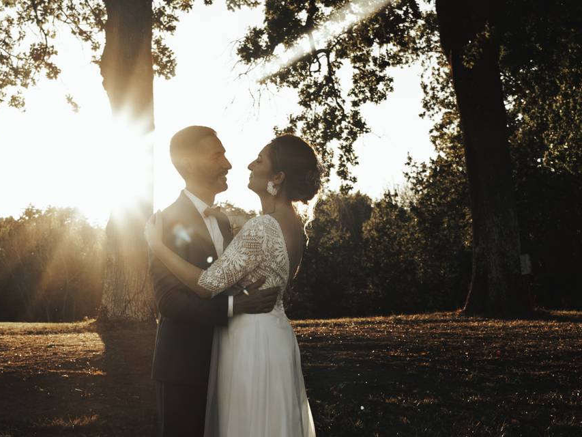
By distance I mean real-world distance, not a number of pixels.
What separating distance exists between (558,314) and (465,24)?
925cm

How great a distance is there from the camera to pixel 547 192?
1592 inches

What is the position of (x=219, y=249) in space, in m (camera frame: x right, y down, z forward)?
(-0.47, 0.20, 4.17)

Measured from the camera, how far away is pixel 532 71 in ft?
71.5

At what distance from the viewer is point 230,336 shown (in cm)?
405

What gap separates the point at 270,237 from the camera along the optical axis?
397 centimetres

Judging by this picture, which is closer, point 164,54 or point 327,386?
point 327,386

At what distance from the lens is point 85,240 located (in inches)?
2491

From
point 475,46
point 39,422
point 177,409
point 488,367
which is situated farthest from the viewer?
point 475,46

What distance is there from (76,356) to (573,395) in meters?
7.17

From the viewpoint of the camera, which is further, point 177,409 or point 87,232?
point 87,232

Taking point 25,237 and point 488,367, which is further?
point 25,237

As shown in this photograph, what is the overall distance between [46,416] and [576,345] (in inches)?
367

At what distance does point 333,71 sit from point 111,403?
17114 millimetres

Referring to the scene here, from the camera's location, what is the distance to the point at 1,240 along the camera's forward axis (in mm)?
59243

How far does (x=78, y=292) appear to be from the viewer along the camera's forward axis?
2389 inches

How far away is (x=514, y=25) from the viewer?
13580mm

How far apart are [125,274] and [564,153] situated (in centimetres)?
2315

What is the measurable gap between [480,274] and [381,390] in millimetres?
11708

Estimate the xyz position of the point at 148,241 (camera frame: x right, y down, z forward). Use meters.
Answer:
(-0.90, 0.14, 4.01)

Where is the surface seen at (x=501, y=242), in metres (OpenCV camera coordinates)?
(6.13, 0.71, 18.53)

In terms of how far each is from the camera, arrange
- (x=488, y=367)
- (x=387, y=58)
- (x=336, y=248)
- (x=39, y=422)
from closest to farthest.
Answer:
(x=39, y=422) < (x=488, y=367) < (x=387, y=58) < (x=336, y=248)

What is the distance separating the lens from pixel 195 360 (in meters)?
3.95
